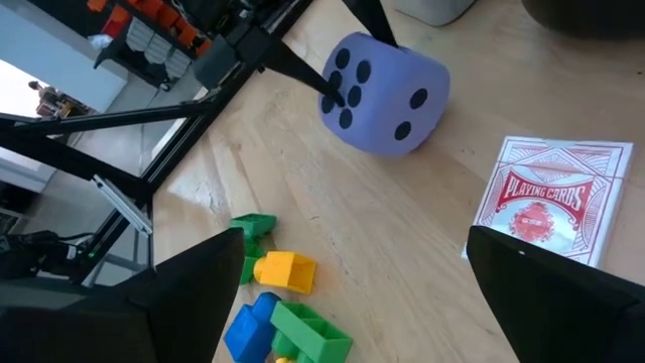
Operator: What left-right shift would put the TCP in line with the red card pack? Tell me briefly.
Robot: It's 12.3 centimeters to the right.
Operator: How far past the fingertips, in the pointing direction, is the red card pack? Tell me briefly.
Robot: Roughly 8.0 centimeters.
